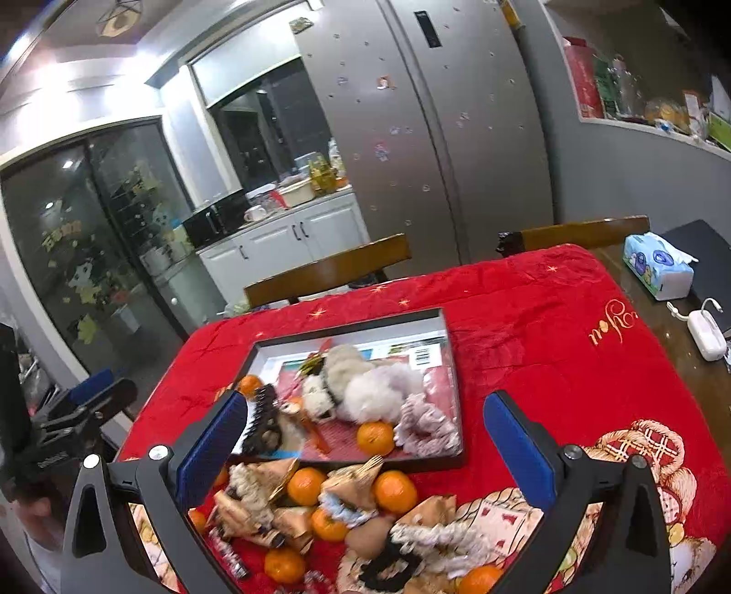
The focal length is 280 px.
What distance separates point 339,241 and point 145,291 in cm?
136.8

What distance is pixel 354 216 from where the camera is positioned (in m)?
1.612

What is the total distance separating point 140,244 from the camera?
1.426 meters

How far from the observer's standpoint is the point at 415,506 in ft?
0.655

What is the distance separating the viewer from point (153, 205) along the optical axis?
1547 millimetres

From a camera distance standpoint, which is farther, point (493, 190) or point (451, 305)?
point (493, 190)

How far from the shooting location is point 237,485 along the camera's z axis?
20.1 centimetres

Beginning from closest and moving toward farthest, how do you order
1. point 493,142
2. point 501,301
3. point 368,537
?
point 368,537 → point 501,301 → point 493,142

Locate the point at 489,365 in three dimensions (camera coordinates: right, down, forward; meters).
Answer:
(0.150, 0.066, 0.310)

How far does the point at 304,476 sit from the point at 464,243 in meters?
1.203

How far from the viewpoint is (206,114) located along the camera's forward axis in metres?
1.563

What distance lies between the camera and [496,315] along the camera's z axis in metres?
0.373

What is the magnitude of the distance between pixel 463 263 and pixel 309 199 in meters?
1.013

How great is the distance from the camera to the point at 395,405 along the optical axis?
0.835 ft

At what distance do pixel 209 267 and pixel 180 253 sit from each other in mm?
302

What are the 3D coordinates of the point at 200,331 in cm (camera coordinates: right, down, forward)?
(-43.8, 5.6, 66.2)

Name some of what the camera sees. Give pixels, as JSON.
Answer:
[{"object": "white charger", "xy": [706, 329]}, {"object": "pink scrunchie", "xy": [425, 430]}, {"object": "tissue pack", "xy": [658, 270]}]

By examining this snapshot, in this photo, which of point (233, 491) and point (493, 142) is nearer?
point (233, 491)
